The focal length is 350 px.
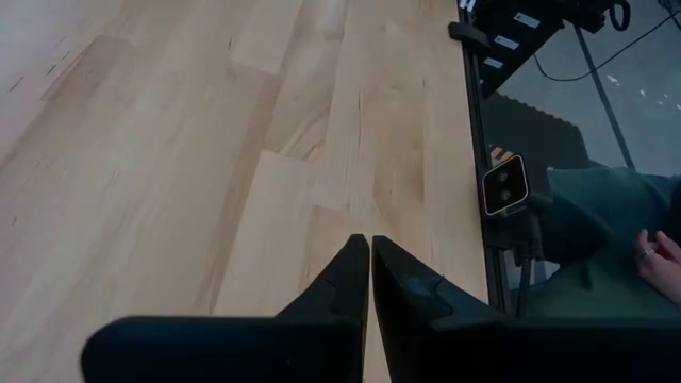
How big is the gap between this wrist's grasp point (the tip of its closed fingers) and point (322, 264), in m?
0.136

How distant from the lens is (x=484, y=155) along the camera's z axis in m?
0.350

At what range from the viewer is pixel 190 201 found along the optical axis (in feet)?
0.751

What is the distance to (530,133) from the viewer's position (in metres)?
1.911

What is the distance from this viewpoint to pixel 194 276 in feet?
0.686

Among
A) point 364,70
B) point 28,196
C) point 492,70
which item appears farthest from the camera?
point 492,70

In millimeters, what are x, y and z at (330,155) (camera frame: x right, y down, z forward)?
(-10, -33, 285)

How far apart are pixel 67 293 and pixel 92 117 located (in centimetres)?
11.8

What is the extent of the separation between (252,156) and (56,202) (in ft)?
0.399

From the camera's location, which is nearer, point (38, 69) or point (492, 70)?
point (38, 69)

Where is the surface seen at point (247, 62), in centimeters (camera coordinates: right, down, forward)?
(-8.3, -11.7, 30.0)

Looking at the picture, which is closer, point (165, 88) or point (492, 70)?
point (165, 88)

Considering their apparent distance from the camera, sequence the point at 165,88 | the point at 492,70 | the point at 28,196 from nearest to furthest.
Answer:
the point at 28,196
the point at 165,88
the point at 492,70

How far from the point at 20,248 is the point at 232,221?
0.367ft

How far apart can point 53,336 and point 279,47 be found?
0.272m

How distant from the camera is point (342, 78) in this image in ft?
1.089

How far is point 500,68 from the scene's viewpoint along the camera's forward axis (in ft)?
2.224

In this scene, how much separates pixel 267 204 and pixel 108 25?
194mm

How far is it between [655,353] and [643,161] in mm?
3033

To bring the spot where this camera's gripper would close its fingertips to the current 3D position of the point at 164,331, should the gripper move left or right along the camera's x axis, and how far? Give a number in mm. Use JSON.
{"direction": "left", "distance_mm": 28}

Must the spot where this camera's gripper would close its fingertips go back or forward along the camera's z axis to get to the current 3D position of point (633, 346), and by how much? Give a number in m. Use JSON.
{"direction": "back", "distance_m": 0.074}

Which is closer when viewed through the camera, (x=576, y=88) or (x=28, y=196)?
(x=28, y=196)

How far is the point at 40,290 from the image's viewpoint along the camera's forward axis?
18.1 centimetres

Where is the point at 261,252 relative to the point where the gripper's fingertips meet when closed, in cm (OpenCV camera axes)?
(-6.4, 1.9, 12.0)

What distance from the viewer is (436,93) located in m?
0.372

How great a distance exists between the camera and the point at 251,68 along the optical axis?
0.980 feet

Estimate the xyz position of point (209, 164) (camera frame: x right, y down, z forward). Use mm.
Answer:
(-95, -22, 245)
